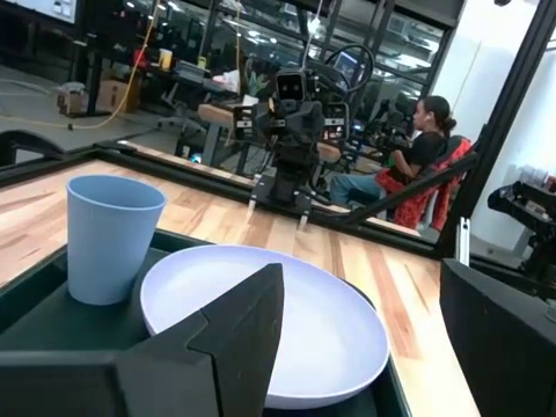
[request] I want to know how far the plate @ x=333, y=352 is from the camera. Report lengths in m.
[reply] Approximately 0.392 meters
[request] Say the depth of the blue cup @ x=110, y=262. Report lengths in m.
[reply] Approximately 0.326 meters
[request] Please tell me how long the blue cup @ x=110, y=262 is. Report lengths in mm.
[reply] Approximately 121 millimeters
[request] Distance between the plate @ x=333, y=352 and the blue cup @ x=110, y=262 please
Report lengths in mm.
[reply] Approximately 231 millimeters
